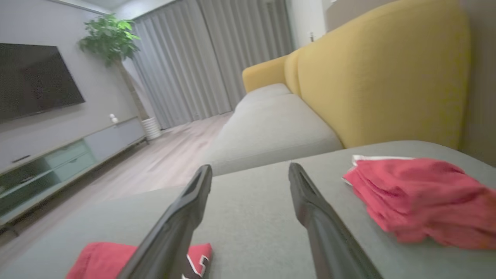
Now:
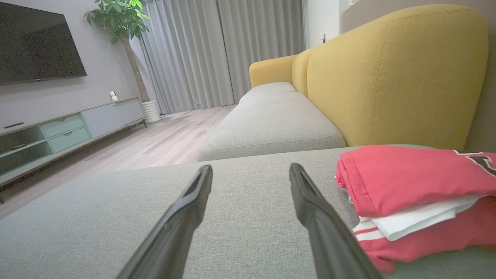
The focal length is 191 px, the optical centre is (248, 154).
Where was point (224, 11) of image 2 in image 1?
[211, 21]
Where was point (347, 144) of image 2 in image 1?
[343, 144]
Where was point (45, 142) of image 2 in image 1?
[52, 172]
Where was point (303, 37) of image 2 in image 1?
[291, 36]
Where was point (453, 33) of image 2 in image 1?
[433, 26]
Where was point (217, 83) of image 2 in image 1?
[212, 92]
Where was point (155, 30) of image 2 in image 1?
[147, 49]
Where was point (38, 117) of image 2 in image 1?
[43, 149]
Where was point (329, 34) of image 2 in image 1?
[315, 32]
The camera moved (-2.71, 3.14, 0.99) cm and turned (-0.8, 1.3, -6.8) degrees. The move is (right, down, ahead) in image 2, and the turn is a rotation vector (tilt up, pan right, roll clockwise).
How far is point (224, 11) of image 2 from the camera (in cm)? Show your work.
In image 1: (211, 21)
Lens distortion: small
With the camera's turn undone = (211, 21) rotated by (0.8, -1.3, 6.8) degrees = (223, 13)
Parallax in y = 13 - 11 = 2 px, too small to triangulate
Depth ≈ 331.7 cm
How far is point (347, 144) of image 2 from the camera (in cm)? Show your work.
In image 1: (343, 144)
Lens distortion: small
With the camera's turn undone = (343, 144) rotated by (0.8, -1.3, 6.8) degrees = (338, 152)
Parallax in x = 338 - 347 = -9 px, too small to triangulate
Depth ≈ 68.2 cm
